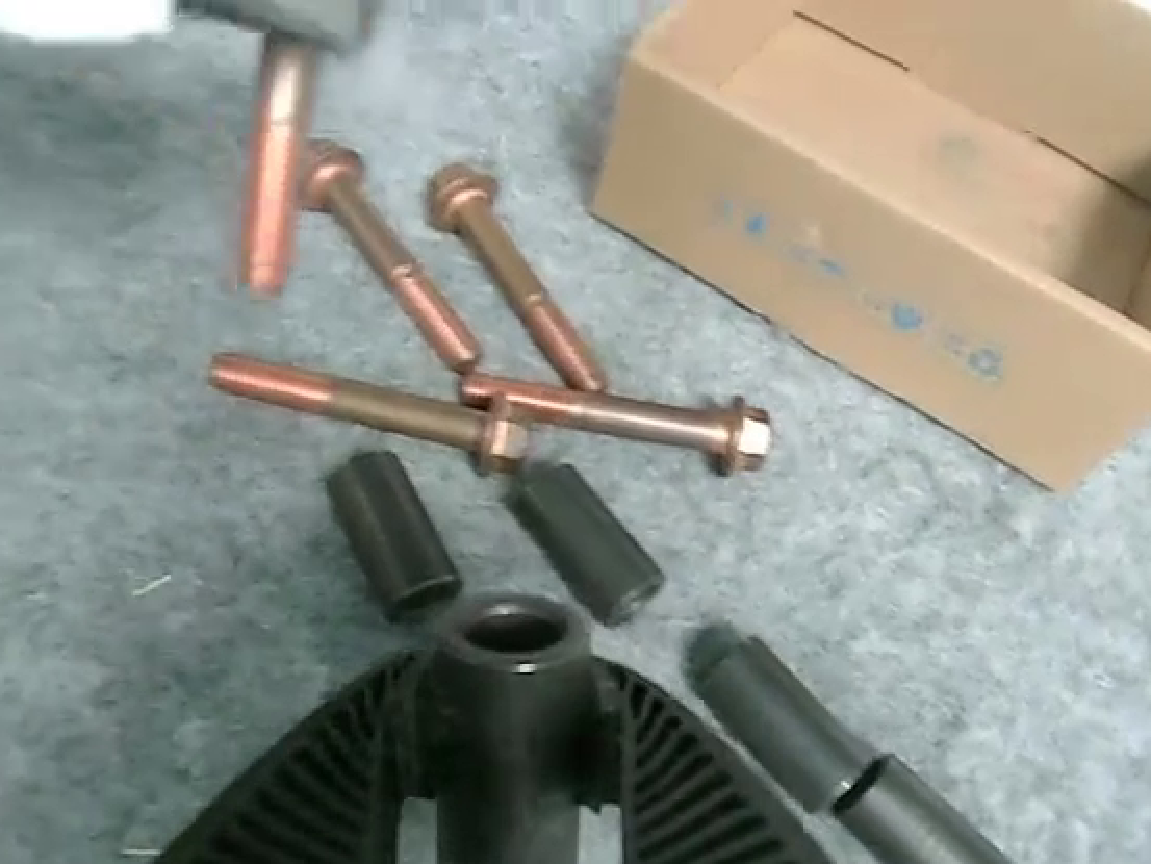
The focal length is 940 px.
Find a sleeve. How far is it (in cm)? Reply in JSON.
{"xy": [504, 719], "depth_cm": 10.6}
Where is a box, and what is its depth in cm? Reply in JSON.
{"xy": [873, 227], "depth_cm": 22.6}
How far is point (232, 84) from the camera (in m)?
0.275
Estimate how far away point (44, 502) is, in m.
0.198
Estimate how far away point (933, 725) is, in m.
0.210
